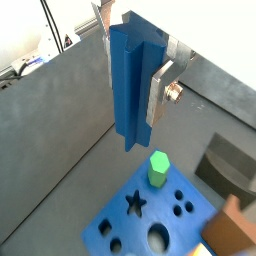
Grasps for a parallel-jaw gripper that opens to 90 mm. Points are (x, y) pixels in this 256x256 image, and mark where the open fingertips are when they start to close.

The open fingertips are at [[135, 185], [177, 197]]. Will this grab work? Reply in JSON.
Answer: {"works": false, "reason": "slips"}

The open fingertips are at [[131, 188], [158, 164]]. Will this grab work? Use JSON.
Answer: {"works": false, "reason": "finger_hits_object"}

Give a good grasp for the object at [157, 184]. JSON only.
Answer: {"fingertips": [[144, 164], [171, 177]]}

